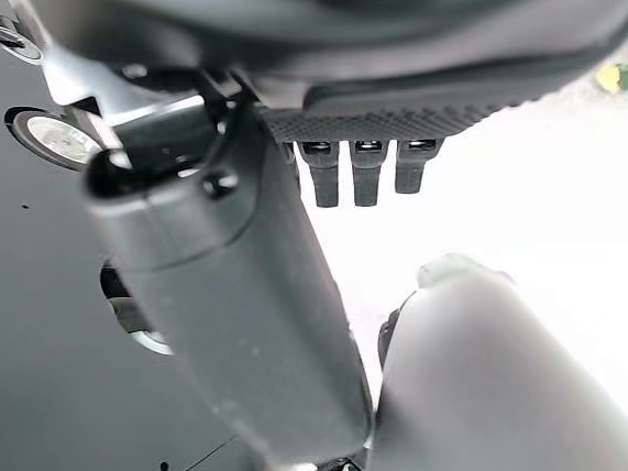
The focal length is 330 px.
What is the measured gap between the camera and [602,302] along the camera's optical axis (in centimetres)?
38.5

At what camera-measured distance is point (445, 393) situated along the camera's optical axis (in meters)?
0.097

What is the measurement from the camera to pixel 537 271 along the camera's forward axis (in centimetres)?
41.5

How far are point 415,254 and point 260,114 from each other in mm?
449

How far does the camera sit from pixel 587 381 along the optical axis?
0.095 metres

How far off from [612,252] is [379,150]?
419mm

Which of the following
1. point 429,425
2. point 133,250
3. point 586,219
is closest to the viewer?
point 133,250

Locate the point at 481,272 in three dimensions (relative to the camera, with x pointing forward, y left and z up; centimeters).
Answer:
(15.2, -7.9, -1.7)

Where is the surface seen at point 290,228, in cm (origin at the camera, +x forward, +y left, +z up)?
(6.6, 0.5, 0.2)

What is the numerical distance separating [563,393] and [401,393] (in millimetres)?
45

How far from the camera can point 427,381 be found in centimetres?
10.2

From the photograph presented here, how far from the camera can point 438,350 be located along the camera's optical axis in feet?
0.365

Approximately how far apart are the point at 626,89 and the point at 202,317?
523mm

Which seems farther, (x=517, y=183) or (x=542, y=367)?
(x=517, y=183)

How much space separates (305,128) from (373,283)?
1.451 feet

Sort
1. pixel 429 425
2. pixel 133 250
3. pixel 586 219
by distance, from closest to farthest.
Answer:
pixel 133 250 < pixel 429 425 < pixel 586 219

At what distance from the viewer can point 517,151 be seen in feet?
1.416

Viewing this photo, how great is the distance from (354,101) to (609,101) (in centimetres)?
50.0

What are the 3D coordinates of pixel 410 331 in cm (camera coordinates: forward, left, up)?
(12.2, -3.6, -3.6)

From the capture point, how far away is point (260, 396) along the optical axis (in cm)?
7.5

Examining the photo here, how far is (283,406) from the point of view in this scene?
78 millimetres

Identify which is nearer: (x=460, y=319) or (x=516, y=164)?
(x=460, y=319)

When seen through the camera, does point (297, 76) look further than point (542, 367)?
No
